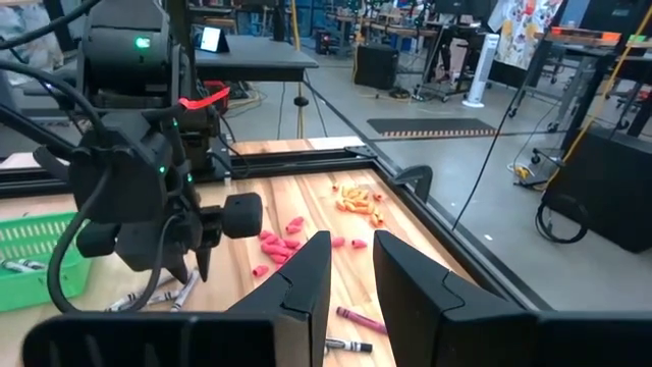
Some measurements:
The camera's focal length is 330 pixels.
Prompt: What's the vertical misalignment between the gripper heading and the silvery-grey crayon at (184,294), seen in the wrist cam?
[A] down 20 centimeters
[B] up 20 centimeters
Response: A

Prompt: What's the vertical misalignment between the gripper heading and the pinkish-red crayon at (347,314), seen in the wrist cam?
[A] down 22 centimeters
[B] up 22 centimeters
Response: A

Prompt: In which direction and by how much should the end effector translate sideways to align with the silvery-grey crayon at (184,294)?
[A] right 18 centimeters
[B] left 18 centimeters
Response: B

Prompt: How far ahead, along the approach direction, is the pinkish-red crayon at (347,314) from the gripper fingers?
[A] 21 centimeters
[B] 15 centimeters
[C] 42 centimeters
[D] 30 centimeters
Response: A

